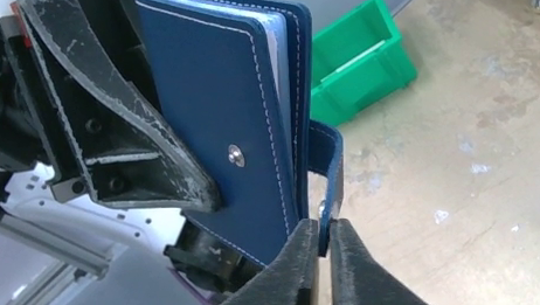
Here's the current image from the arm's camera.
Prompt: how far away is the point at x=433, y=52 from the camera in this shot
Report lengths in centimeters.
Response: about 69.8 cm

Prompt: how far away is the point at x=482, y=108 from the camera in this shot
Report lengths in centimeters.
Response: about 59.5 cm

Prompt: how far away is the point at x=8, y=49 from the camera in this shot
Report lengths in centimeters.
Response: about 24.7 cm

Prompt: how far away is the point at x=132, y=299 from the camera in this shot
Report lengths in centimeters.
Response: about 81.2 cm

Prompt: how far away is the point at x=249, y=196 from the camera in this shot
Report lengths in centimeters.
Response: about 18.9 cm

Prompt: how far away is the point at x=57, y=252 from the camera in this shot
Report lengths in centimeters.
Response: about 85.2 cm

